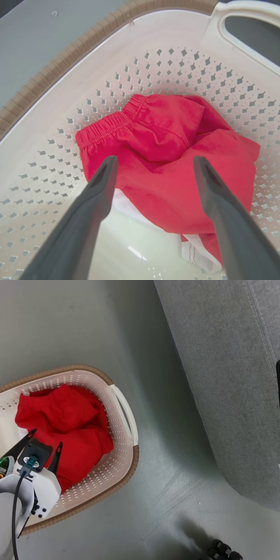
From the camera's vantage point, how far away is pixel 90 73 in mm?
172

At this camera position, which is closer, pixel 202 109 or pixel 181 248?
pixel 202 109

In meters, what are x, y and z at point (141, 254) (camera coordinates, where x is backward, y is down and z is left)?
(-0.250, 0.149, -0.002)

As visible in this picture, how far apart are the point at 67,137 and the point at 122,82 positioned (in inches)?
3.23

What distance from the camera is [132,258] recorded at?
0.818ft

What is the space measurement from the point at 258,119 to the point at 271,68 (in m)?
0.051

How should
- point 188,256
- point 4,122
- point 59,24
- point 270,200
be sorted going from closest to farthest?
point 4,122
point 270,200
point 188,256
point 59,24

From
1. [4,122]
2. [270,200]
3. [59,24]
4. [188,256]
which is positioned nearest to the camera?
[4,122]

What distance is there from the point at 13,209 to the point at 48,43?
0.274 m

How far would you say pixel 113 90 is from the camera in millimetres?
206

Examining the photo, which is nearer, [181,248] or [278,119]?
[278,119]

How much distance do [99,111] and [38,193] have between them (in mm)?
113

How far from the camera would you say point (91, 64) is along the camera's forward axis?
0.537 feet

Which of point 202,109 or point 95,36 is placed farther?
point 202,109

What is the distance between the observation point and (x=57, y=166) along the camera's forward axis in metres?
0.223

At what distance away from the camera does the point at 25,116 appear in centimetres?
15.1

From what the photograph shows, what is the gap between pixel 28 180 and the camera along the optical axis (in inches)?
7.80

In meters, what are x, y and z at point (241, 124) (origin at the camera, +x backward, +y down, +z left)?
(-0.185, -0.016, -0.104)

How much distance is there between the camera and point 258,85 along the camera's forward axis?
14.9 centimetres

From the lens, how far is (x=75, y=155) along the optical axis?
0.236 m

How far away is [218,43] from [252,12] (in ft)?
0.131

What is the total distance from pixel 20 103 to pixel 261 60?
0.599ft

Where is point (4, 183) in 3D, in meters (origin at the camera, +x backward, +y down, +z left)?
(-0.176, 0.039, 0.118)
